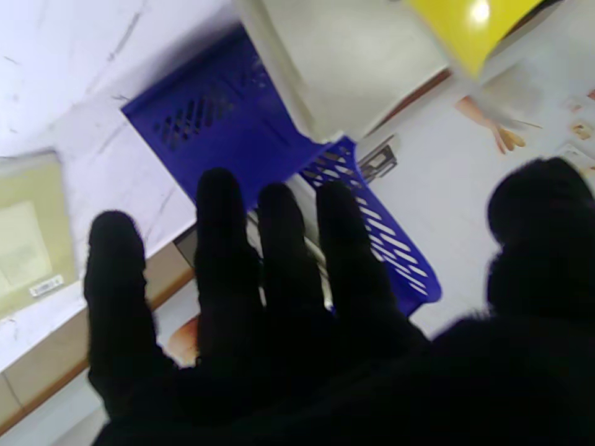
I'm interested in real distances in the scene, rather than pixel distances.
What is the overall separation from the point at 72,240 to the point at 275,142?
216 mm

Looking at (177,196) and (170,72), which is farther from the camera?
(177,196)

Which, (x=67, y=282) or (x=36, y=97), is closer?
(x=36, y=97)

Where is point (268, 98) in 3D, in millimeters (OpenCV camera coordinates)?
(-22, -90, 244)

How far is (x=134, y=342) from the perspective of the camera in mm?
89

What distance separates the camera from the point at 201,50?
25.4cm

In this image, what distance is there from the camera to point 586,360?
47 mm

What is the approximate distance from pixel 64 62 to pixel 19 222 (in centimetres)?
13.4

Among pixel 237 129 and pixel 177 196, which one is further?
pixel 177 196

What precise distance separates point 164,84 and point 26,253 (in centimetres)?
18.6

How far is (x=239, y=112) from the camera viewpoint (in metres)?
0.24

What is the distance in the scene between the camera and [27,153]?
21.3cm

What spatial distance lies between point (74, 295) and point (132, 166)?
0.19m

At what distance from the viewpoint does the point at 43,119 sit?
0.20 meters

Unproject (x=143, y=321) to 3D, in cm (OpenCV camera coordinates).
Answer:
(-4.4, 2.8, 9.3)

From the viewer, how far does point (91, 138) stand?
241mm

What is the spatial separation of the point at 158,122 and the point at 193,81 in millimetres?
40

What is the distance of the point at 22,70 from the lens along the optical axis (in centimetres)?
17.7

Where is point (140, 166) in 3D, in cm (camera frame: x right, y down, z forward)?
(-14.3, -5.2, 30.0)

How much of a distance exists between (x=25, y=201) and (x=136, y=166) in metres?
0.09

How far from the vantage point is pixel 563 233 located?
64 mm

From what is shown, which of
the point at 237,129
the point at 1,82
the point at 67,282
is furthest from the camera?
the point at 67,282

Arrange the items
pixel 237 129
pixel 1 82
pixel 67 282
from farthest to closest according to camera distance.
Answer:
pixel 67 282 → pixel 237 129 → pixel 1 82
